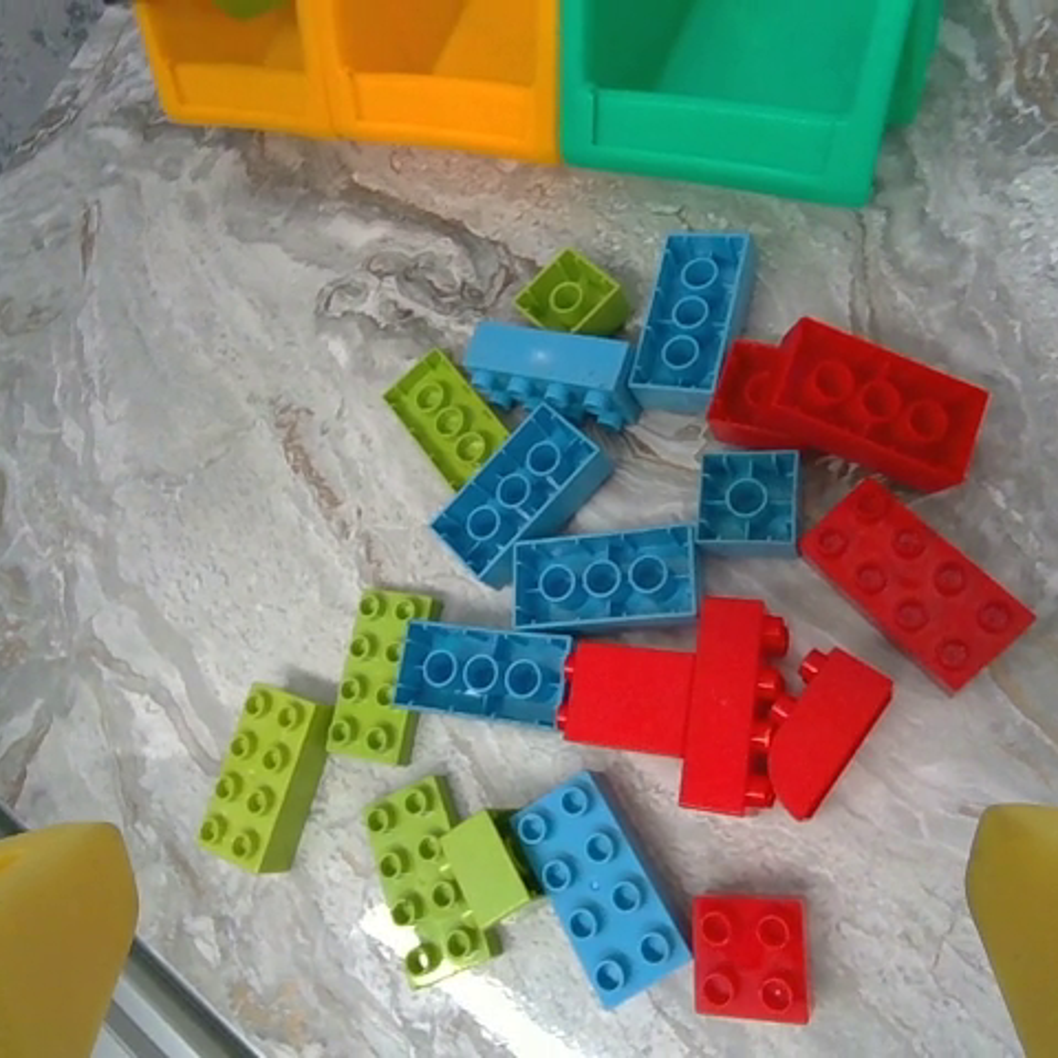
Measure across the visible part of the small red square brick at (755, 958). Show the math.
True span ≈ 3.2 cm
Edges: (693, 958), (807, 958)
Span in the image = 807 − 693 = 114 px
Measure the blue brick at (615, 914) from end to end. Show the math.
True span ≈ 6.3 cm
Edges: (552, 790), (651, 984)
Span in the image = √((651 − 552)² + (984 − 790)²) = 218 px
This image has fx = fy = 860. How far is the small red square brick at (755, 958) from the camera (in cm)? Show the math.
Distance = focal length × true span / span in the image = 860 × 3.2 / 114 = 24.1 cm
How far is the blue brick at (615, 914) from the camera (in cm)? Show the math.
Distance = focal length × true span / span in the image = 860 × 6.3 / 218 = 24.9 cm
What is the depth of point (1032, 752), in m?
0.250
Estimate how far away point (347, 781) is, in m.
0.328
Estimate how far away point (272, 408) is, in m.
0.398
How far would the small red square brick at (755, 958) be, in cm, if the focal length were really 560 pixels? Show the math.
Distance = focal length × true span / span in the image = 560 × 3.2 / 114 = 15.7 cm
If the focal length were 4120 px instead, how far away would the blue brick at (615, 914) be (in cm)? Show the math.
Distance = focal length × true span / span in the image = 4120 × 6.3 / 218 = 119.1 cm
